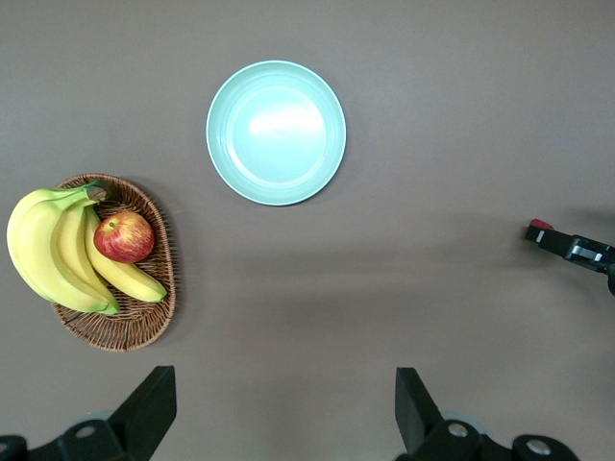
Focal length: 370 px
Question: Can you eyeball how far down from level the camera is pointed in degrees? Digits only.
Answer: 80

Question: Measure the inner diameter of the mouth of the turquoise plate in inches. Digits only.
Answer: 7.3

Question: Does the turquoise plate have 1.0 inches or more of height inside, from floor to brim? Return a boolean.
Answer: false

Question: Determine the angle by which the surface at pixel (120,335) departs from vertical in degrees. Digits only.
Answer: 62

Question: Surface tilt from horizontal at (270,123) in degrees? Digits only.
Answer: 1

